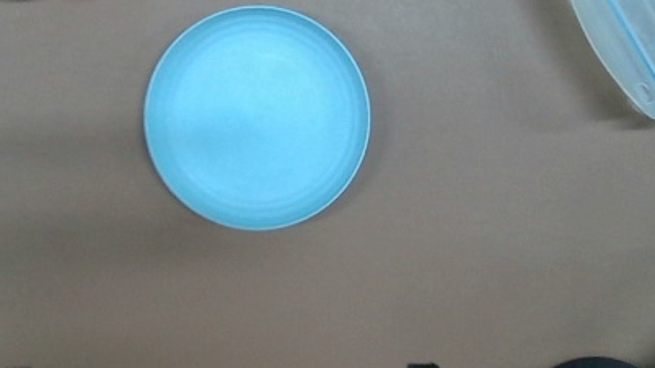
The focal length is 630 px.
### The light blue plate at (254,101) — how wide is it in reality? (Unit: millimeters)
About 203 millimeters, judging by the image.

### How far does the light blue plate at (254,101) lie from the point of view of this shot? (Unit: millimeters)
Maybe 575 millimeters.

